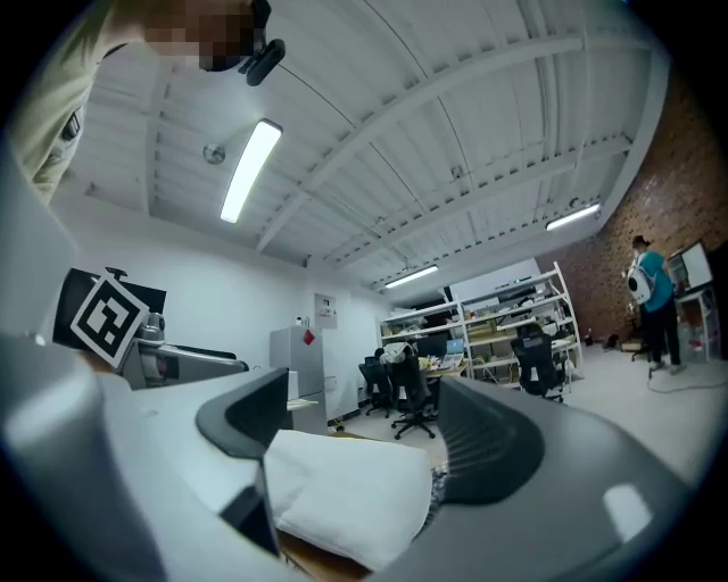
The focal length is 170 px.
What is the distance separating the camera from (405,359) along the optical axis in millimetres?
1686

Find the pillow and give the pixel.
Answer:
[347, 490]
